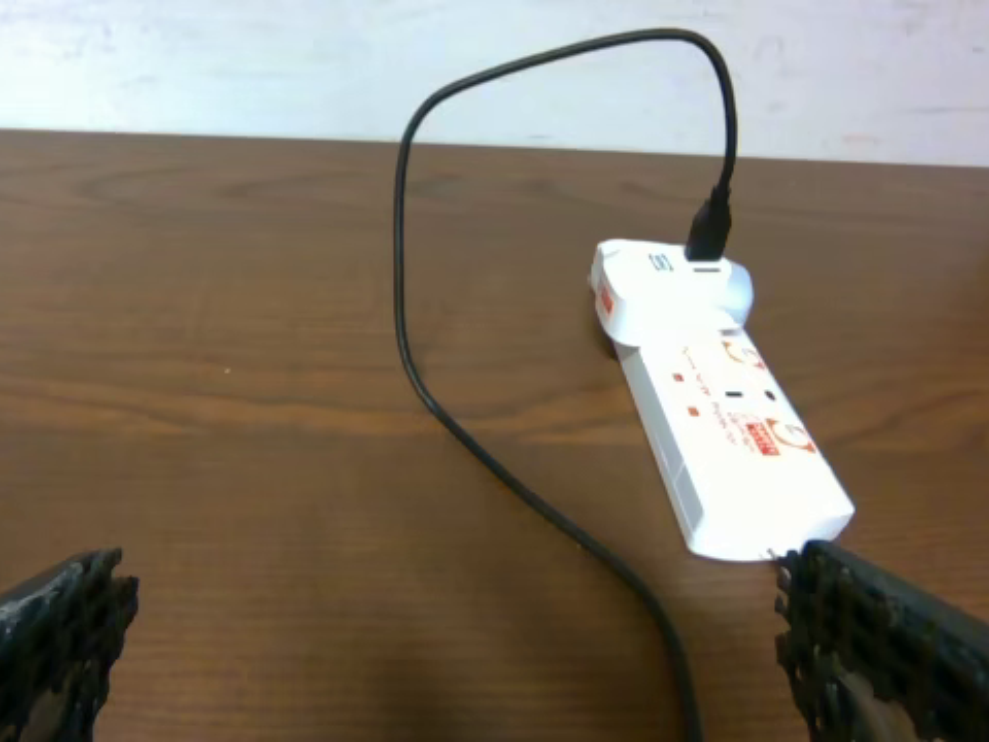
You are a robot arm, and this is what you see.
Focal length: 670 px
Q1. If the gripper's shell got scuffed by the socket seen at <724, 413>, which side, right or left in the camera's view, would the scuff most likely be on?
A1. Right

Q2. To keep clear of the black plug seen at <707, 223>, which way should the gripper head, left or right, from the camera's view?
A2. Left

Q3. If one arm comes in from the left edge of the photo and another from the right, which arm is farther from the black plug seen at <707, 223>, left or right?
A3. Left

